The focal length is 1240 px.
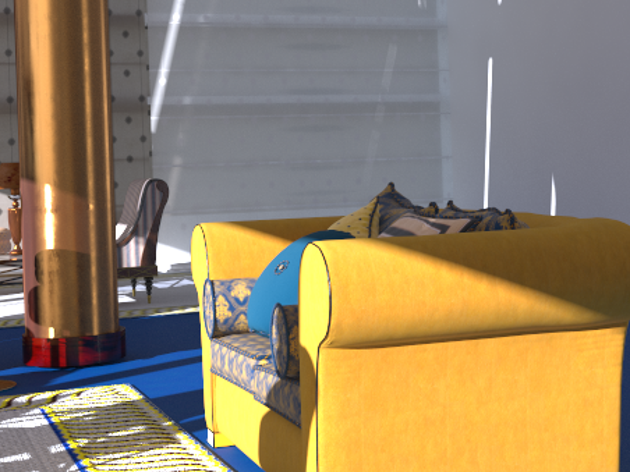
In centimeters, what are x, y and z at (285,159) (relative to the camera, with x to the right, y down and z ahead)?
(-32, -84, 1354)

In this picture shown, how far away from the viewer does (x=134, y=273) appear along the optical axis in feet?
31.6

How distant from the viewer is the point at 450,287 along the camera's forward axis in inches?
129

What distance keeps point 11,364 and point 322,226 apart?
2.92 meters

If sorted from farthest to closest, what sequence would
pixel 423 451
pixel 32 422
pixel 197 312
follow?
pixel 197 312, pixel 32 422, pixel 423 451

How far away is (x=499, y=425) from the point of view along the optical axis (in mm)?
3503

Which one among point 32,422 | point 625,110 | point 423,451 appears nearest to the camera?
point 423,451

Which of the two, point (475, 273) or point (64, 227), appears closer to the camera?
point (475, 273)

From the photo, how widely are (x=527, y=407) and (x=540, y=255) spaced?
0.46m

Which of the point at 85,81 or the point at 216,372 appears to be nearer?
the point at 216,372

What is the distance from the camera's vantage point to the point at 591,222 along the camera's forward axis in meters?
3.56

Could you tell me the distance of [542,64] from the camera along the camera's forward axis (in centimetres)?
1200

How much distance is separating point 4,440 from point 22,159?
2235 millimetres

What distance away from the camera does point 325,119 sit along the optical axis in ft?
44.9

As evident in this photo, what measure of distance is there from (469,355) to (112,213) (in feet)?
12.6

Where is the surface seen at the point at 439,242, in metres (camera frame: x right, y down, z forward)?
(0.34, 0.02, 3.33)

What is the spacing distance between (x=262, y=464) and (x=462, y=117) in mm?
10238

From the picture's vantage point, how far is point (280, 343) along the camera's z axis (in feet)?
11.7

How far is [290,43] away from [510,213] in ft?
33.1

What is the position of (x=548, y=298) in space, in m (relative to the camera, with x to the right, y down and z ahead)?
(0.64, 0.17, 3.36)

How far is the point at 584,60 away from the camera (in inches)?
443

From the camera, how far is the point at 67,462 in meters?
4.54

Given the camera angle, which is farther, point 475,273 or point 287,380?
point 287,380
